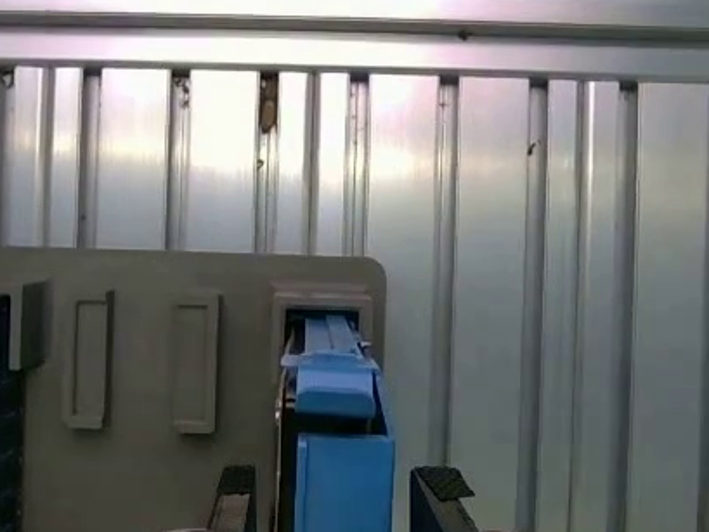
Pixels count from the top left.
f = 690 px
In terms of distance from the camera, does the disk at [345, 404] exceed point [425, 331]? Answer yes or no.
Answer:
no
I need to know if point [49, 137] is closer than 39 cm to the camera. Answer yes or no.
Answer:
yes
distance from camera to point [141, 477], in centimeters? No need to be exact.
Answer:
approx. 30 cm
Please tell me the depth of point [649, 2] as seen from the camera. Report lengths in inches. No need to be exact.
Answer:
approx. 12 in
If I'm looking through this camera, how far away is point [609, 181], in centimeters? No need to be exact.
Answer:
approx. 32 cm
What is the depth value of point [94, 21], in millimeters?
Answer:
approx. 296 mm
